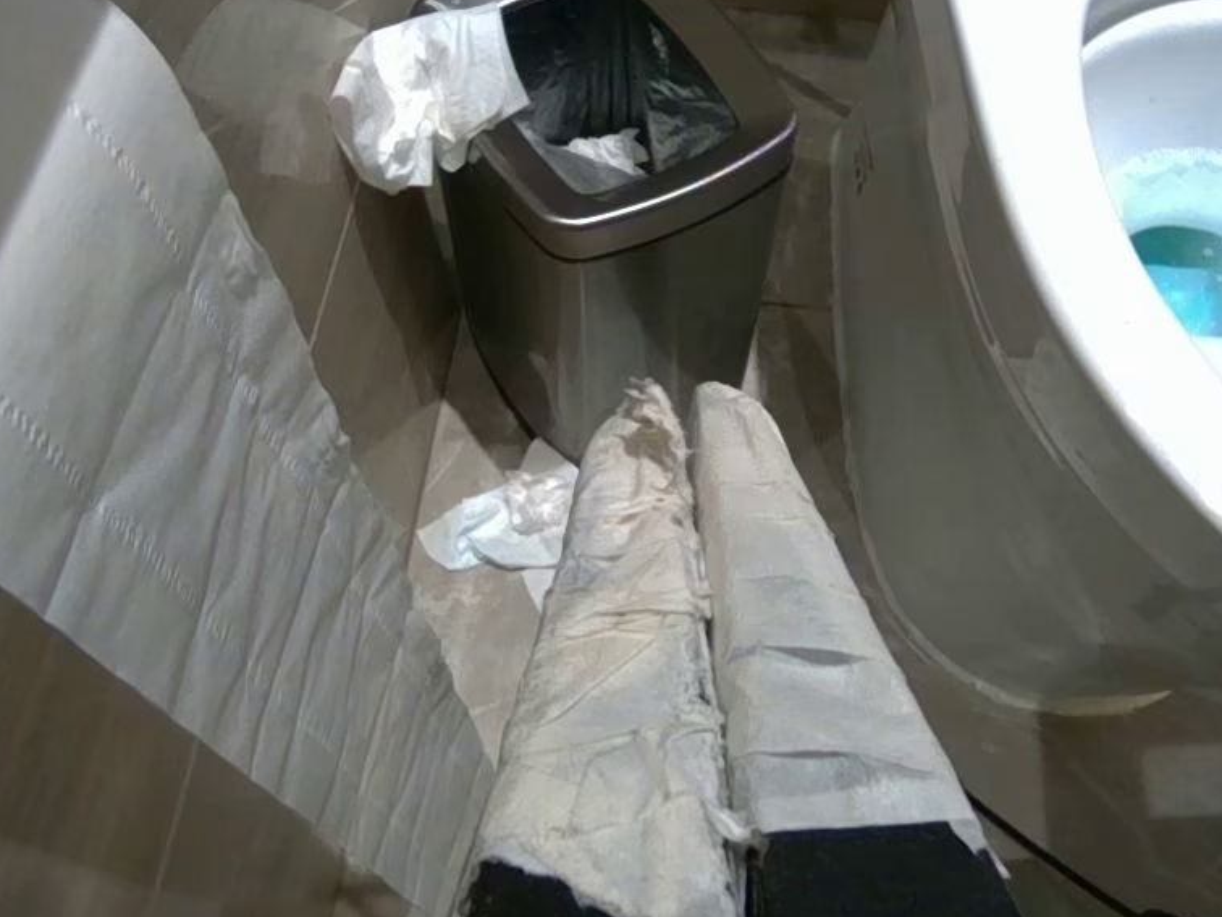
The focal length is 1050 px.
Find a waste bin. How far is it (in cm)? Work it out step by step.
Position in the image: (613, 262)
Edge pixels: (450, 221), (790, 158)
Size in pixels = √((790 - 450)² + (221 - 158)²) = 346 px
True size ≈ 21.6 cm
Distance = focal length × true size / size in pixels = 1050 × 21.6 / 346 = 65.5 cm
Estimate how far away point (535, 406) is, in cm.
78.6
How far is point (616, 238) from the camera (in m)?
0.59
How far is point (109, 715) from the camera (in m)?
0.38
